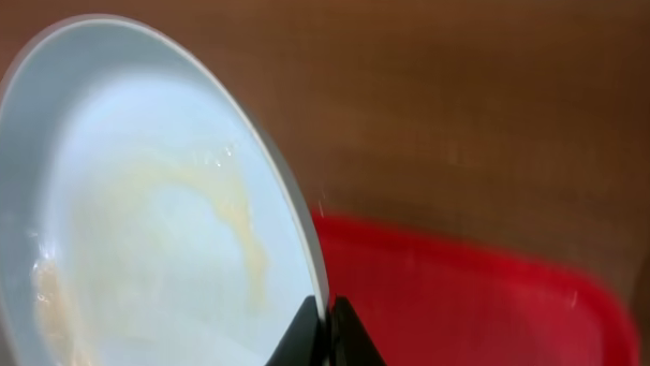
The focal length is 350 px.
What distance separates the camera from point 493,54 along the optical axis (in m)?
0.326

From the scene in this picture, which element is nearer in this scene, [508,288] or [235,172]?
[235,172]

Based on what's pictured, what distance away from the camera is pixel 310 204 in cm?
30.1

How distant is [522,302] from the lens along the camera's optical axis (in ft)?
0.860

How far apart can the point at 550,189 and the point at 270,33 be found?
0.974 ft

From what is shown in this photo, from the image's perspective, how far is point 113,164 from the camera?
4.92 inches

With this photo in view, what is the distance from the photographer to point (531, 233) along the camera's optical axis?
27.8 cm

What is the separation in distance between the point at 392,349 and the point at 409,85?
227 millimetres

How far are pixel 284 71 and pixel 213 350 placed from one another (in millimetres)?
274

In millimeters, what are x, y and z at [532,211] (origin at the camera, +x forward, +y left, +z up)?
(283, -170, -24)

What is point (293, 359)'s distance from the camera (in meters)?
0.061

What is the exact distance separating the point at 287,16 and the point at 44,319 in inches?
12.62

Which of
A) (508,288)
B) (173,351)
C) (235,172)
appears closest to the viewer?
(235,172)

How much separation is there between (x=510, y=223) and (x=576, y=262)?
56 mm

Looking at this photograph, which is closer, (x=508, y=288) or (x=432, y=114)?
(x=508, y=288)

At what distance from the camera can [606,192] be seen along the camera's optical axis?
11.10 inches

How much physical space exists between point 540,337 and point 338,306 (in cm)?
24.7

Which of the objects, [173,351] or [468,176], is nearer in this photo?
[173,351]

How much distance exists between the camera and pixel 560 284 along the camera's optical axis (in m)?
0.260

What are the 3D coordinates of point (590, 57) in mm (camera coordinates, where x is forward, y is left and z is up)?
(316, -244, 115)

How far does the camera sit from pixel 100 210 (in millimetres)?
133

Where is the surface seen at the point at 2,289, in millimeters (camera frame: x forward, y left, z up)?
(154, 144, -47)

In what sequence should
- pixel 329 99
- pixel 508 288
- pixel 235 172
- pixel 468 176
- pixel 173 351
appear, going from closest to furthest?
pixel 235 172 → pixel 173 351 → pixel 508 288 → pixel 468 176 → pixel 329 99
